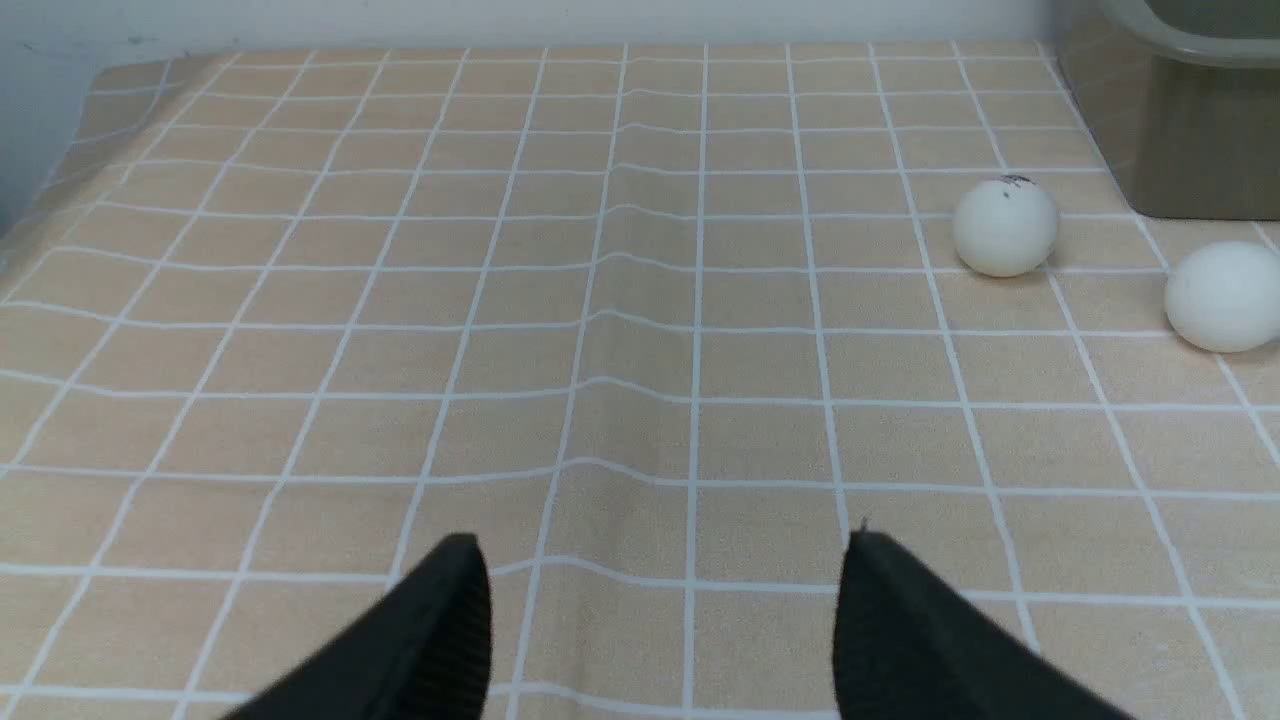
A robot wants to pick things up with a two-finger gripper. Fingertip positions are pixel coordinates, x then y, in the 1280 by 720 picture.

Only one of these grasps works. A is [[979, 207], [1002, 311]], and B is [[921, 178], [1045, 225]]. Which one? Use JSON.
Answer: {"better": "A", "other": "misses"}

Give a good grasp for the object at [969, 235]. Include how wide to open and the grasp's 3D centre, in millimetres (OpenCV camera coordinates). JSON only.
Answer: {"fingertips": [[914, 243], [1080, 264]], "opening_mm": 64, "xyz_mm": [144, -48, 370]}

